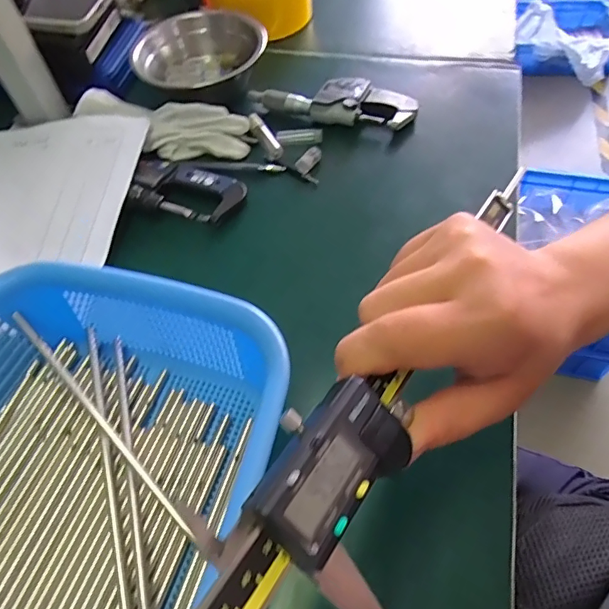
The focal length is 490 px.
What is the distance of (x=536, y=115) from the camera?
1.567m

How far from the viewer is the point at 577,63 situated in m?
1.477

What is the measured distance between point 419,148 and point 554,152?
1405 mm

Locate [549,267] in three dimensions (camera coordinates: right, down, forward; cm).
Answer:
(11.0, -1.7, 22.3)

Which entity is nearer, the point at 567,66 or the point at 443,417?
the point at 443,417

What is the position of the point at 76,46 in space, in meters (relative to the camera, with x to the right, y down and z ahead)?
(-0.209, -0.237, 0.453)

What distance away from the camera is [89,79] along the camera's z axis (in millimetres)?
484

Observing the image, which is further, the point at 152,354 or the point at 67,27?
the point at 67,27

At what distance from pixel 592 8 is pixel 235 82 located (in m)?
1.729

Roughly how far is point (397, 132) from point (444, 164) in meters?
0.051

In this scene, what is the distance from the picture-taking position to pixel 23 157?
0.447 m

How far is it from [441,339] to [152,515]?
0.203 metres

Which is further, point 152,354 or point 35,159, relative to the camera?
point 35,159

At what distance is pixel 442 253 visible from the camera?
0.198 metres

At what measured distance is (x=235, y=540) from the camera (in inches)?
5.77

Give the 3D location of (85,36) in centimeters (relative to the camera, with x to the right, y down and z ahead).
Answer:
(-19.9, -24.4, 45.0)

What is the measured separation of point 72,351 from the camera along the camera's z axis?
0.345 m

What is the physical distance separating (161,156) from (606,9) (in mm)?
1794

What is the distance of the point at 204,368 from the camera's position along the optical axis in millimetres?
337

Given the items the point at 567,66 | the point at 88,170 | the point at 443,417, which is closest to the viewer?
the point at 443,417

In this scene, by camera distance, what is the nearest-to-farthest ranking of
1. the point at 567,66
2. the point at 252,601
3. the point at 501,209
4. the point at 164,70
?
1. the point at 252,601
2. the point at 501,209
3. the point at 164,70
4. the point at 567,66

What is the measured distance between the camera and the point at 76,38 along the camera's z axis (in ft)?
1.473

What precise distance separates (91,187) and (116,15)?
0.700 feet
